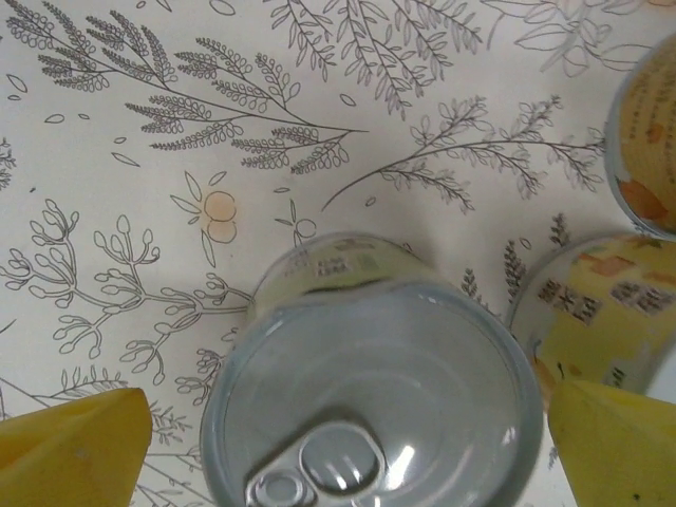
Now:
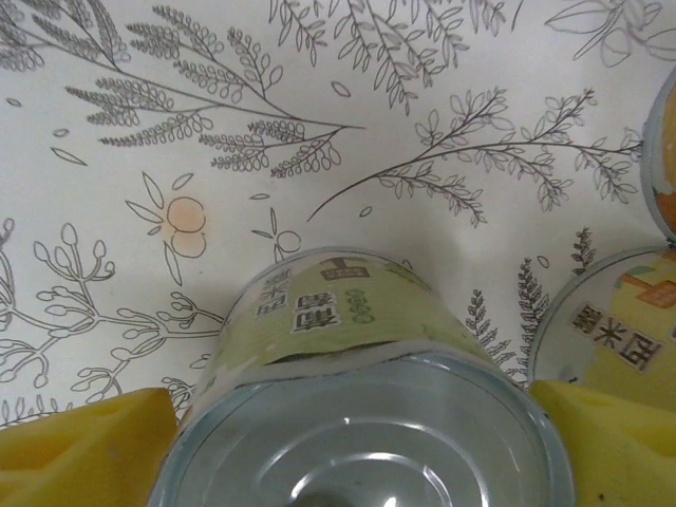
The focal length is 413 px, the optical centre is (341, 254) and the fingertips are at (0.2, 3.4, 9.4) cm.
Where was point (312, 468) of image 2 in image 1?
[333, 384]
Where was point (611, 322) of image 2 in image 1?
[566, 291]
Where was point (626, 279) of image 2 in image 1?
[583, 257]
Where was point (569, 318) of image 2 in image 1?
[536, 291]
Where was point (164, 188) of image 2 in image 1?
[202, 184]
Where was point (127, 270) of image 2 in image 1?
[170, 255]
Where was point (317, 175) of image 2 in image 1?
[329, 171]
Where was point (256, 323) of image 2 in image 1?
[282, 280]
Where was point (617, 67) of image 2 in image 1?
[578, 77]
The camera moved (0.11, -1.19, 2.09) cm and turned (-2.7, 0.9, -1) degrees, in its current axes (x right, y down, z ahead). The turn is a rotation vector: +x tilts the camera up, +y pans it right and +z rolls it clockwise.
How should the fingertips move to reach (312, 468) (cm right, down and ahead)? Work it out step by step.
In image 1: (333, 384)
Lens distortion: small
Corrected for the turn = (333, 384) rotated by (2.7, -0.9, 1) degrees = (325, 363)
Parallax in y = 363 - 468 = -105 px
Pixels from centre = 363 - 254 = 109 px
Depth = (focal length * move down - pixels from centre * move ahead) / parallax = (413 * (-1.19) - 109 * 2.09) / (-105) = (-491.47 - 227.81) / (-105) = -719.28 / (-105) = 6.9 cm
Right of the camera = (x - centre x) * depth / focal length = (312 - 341) * 6.9 / 413 = -0.5 cm
Down from the camera = (y - centre y) * depth / focal length = (468 - 254) * 6.9 / 413 = 3.6 cm
From the fingertips = (right, down, depth) - fingertips = (-0.5, 3.6, 6.9) - (0.2, 3.4, 9.4) = (-0.7, 0.2, -2.5) cm
Would closing now pinch that exact spot? yes
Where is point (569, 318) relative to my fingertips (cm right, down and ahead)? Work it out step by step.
In image 1: (536, 291)
Lens distortion: small
Corrected for the turn = (536, 291) rotated by (2.7, -0.9, 1) degrees = (527, 275)
Parallax in y = 275 - 318 = -43 px
Pixels from centre = 275 - 254 = 21 px
Depth = (focal length * move down - pixels from centre * move ahead) / parallax = (413 * (-1.19) - 21 * 2.09) / (-43) = (-491.47 - 43.89) / (-43) = -535.36 / (-43) = 12.5 cm
Right of the camera = (x - centre x) * depth / focal length = (569 - 341) * 12.5 / 413 = 6.9 cm
Down from the camera = (y - centre y) * depth / focal length = (318 - 254) * 12.5 / 413 = 1.9 cm
From the fingertips = (right, down, depth) - fingertips = (6.9, 1.9, 12.5) - (0.2, 3.4, 9.4) = (6.7, -1.5, 3.1) cm
Would closing now pinch that exact spot? no
